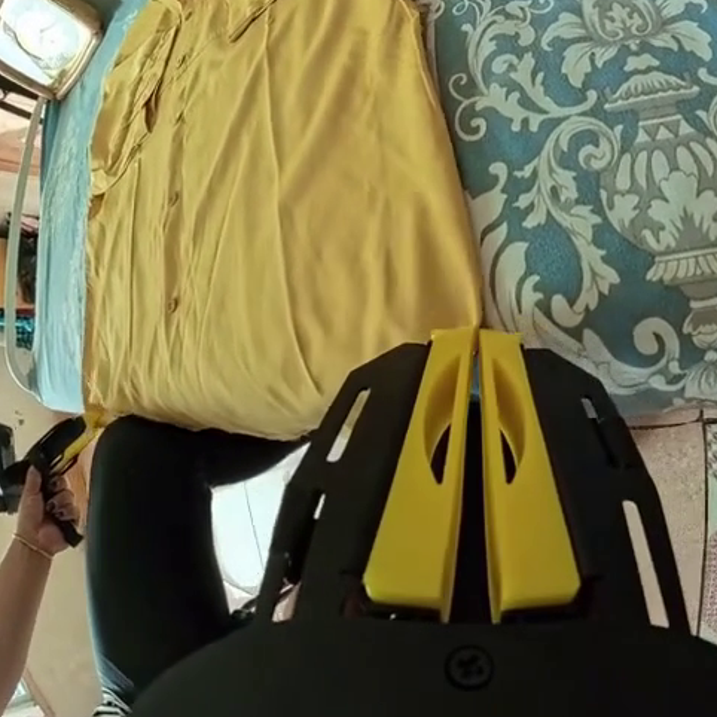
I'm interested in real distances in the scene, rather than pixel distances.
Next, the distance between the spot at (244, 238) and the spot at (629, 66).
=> 287 millimetres
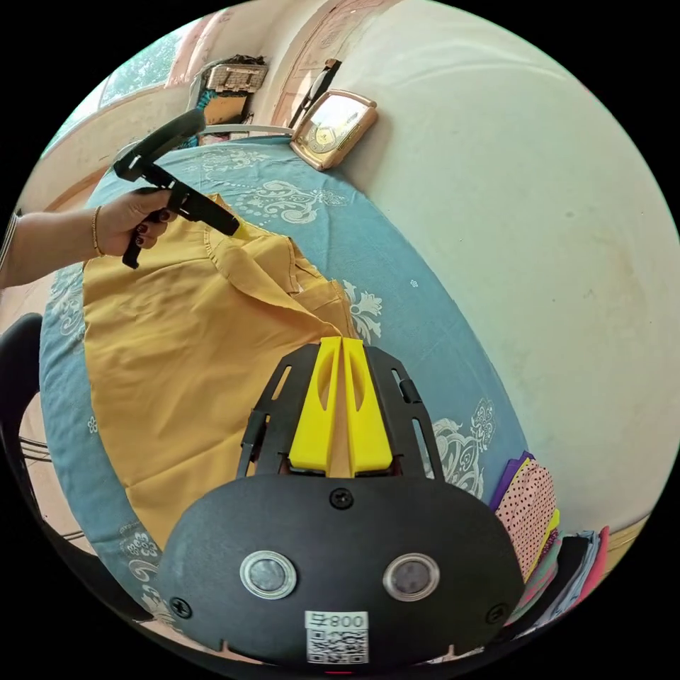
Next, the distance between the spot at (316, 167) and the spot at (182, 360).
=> 803 millimetres
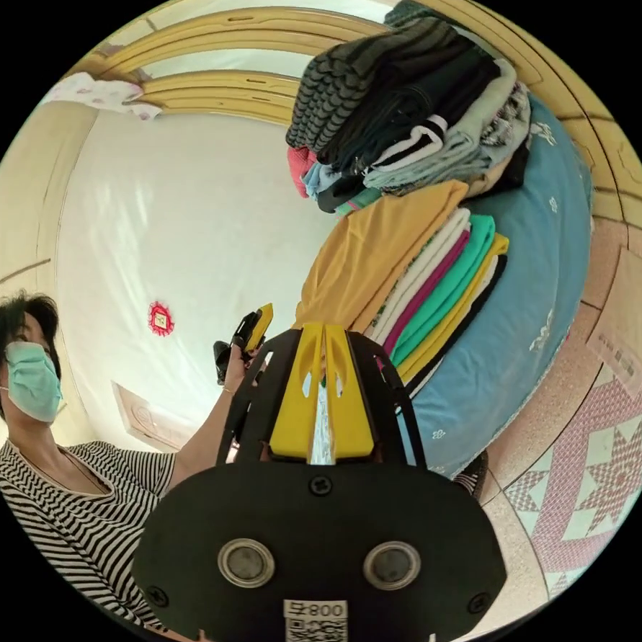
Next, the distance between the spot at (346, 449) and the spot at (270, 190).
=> 874 millimetres
